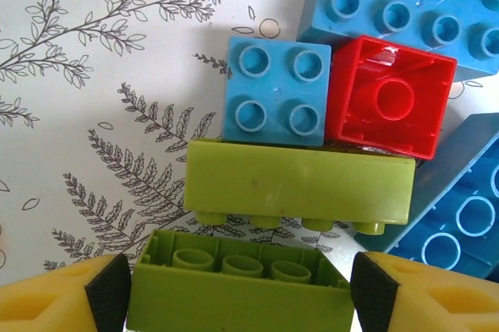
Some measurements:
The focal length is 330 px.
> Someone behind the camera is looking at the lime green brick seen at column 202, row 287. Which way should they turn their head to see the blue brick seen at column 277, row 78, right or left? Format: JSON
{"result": "right"}
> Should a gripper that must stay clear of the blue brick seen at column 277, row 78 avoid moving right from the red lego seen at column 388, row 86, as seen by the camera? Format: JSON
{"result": "no"}
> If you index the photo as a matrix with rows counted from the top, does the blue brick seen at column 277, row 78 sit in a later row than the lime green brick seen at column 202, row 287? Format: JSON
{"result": "no"}
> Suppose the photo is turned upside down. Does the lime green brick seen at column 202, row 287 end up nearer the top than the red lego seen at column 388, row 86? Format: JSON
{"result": "yes"}
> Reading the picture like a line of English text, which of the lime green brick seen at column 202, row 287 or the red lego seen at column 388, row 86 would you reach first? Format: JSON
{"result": "the lime green brick"}
